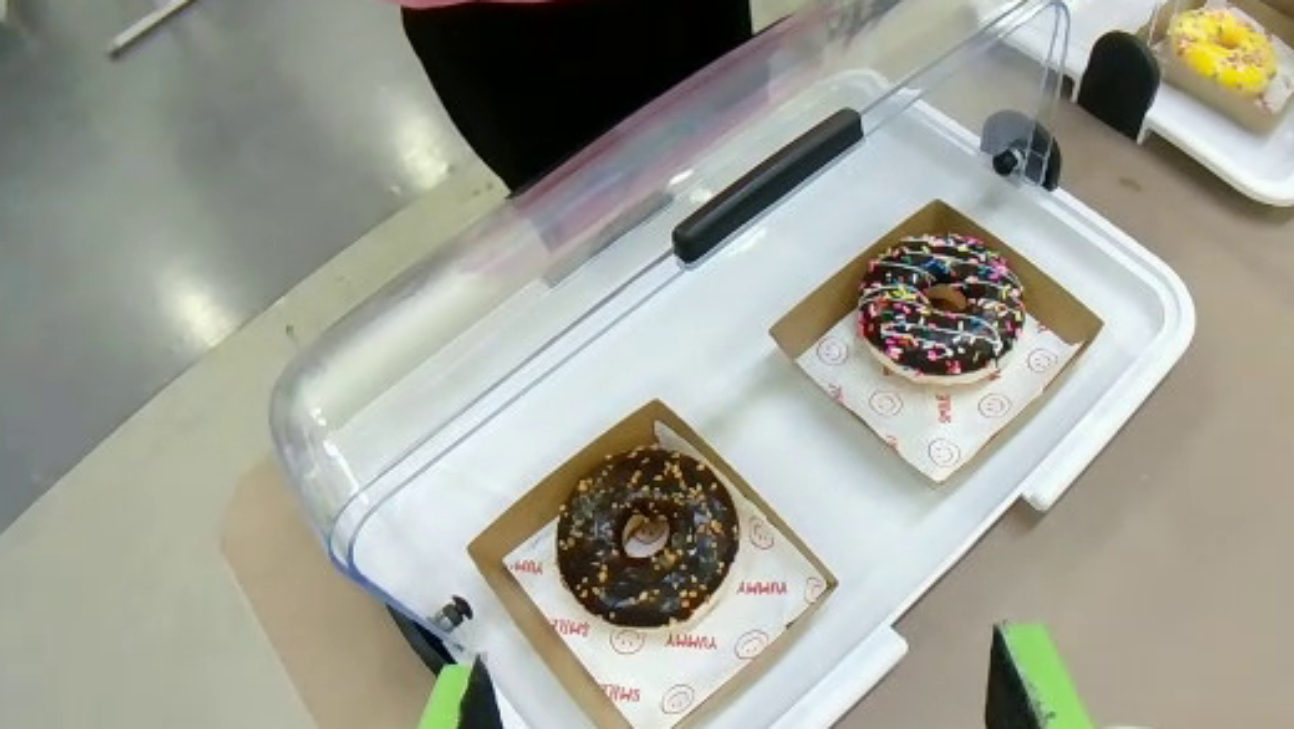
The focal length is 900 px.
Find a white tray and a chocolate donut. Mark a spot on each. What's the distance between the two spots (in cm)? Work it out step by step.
White tray: pixel (683, 339), depth ≈ 52.7 cm
Chocolate donut: pixel (660, 588), depth ≈ 42.5 cm
Offset in the image plane ≈ 12.5 cm
Depth offset = 52.7 − 42.5 = 10.2 cm
Distance = √(offset in the image plane² + depth offset²) = √(12.5² + 10.2²) = 16.1 cm
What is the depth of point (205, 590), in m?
1.43
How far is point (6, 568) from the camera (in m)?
1.48
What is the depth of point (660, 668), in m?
0.43
